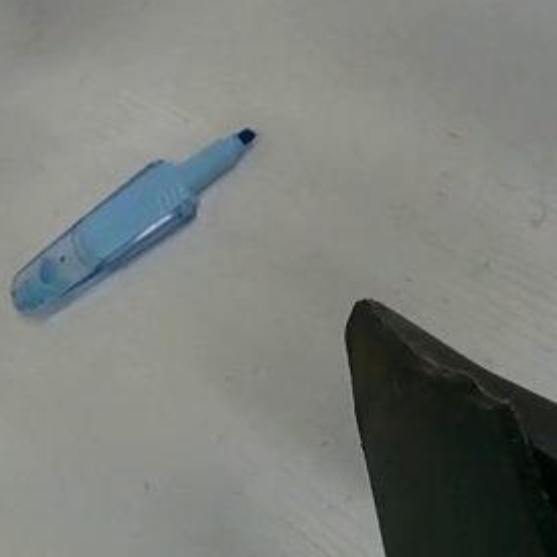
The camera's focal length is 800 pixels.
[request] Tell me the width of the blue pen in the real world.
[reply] From the image, the width of the blue pen is estimated at 0.025 metres.
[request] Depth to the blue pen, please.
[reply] The blue pen has a depth from the camera of 0.302 metres.
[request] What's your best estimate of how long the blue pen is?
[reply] End to end, the blue pen spans about 0.116 metres.
